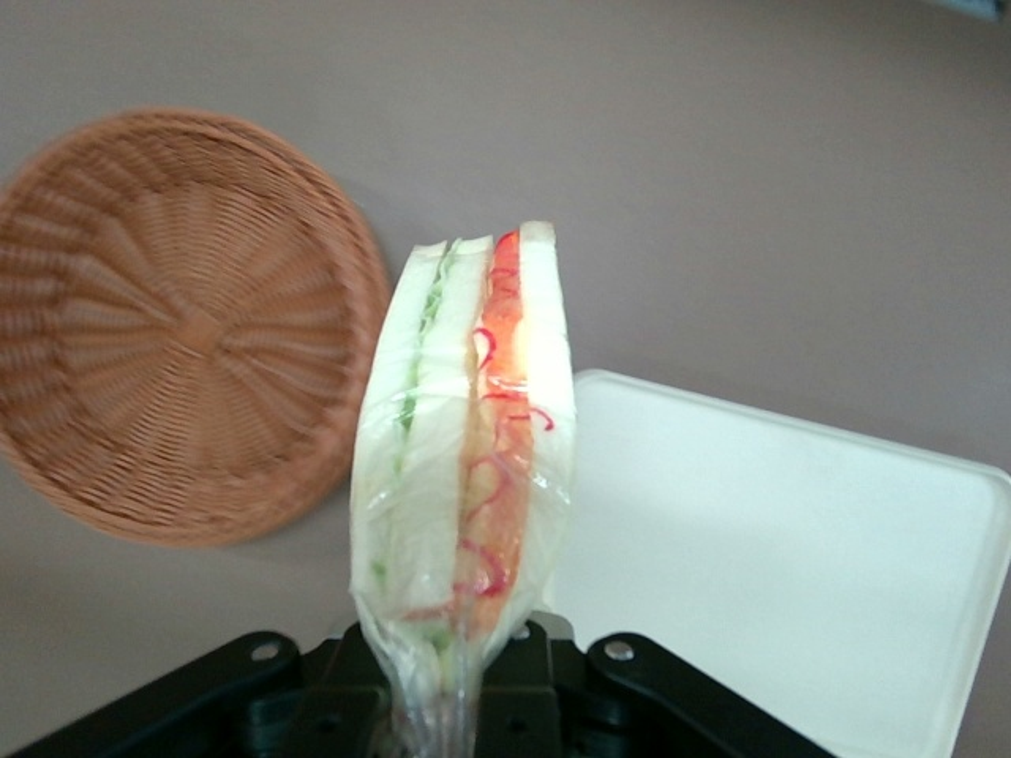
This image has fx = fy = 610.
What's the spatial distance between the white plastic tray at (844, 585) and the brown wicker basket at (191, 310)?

Straight line: 54.3 cm.

